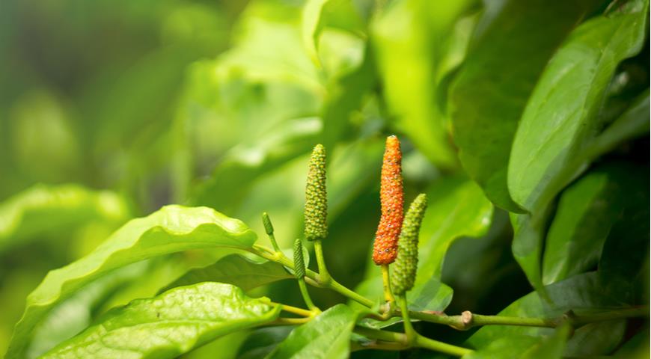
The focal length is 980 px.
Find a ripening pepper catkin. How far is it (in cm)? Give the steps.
Position in the image: (389, 205)
Edge pixels: (384, 263), (395, 136)
Span in the image = sqrt((395 - 384)**2 + (263 - 136)**2) = 127 px
Physical span ~ 4.3 cm
Depth = focal length * physical span / span in the image = 980 * 4.3 / 127 = 33.2 cm
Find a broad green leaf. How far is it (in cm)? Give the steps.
Position in the image: (435, 241)
Edge pixels: (383, 325), (476, 185)
Span in the image = sqrt((476 - 383)**2 + (325 - 185)**2) = 168 px
Physical span ~ 6.9 cm
Depth = focal length * physical span / span in the image = 980 * 6.9 / 168 = 40.2 cm
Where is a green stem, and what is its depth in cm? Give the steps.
Position in the image: (310, 276)
Edge pixels: (249, 249), (372, 306)
Span in the image = sqrt((372 - 249)**2 + (306 - 249)**2) = 136 px
Physical span ~ 4.6 cm
Depth = focal length * physical span / span in the image = 980 * 4.6 / 136 = 33.1 cm
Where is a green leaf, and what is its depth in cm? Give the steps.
Position in the image: (560, 304)
Edge pixels: (467, 341), (619, 304)
Span in the image = sqrt((619 - 467)**2 + (341 - 304)**2) = 156 px
Physical span ~ 5.6 cm
Depth = focal length * physical span / span in the image = 980 * 5.6 / 156 = 35.2 cm
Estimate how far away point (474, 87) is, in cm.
38.5
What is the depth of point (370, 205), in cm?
53.3
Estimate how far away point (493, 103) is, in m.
0.382
